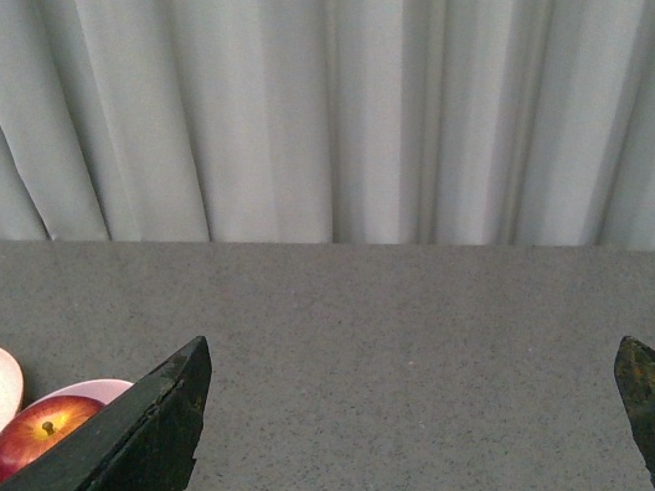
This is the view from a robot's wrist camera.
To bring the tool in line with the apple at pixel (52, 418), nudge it left.
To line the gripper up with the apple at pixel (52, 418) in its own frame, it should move 9.2 inches to the left and 8.7 inches down.
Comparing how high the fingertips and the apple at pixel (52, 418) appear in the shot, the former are higher.
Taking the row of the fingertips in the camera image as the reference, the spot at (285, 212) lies above it.
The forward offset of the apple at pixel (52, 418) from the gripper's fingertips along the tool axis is 6.5 inches.
